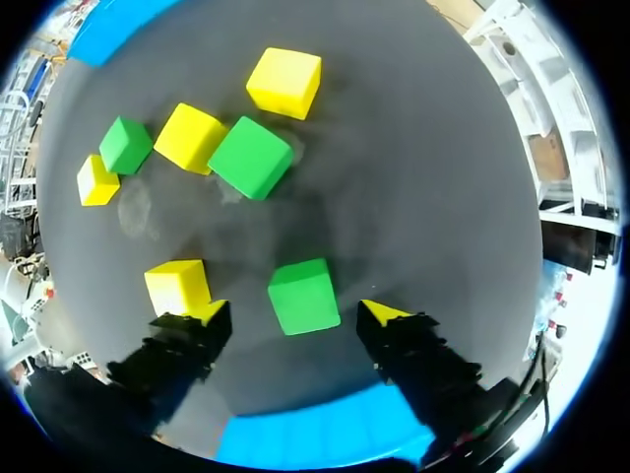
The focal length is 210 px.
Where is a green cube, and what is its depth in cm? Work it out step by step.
Position in the image: (303, 296)
Edges: (271, 305), (333, 291)
Size in the image = sqrt((333 - 271)^2 + (305 - 291)^2) = 64 px
Actual size: about 2.8 cm
Distance from the camera = focal length * actual size / size in the image = 210 * 2.8 / 64 = 9.2 cm
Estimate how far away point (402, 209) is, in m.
0.110
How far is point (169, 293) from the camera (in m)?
0.093
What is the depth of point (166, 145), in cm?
8.4
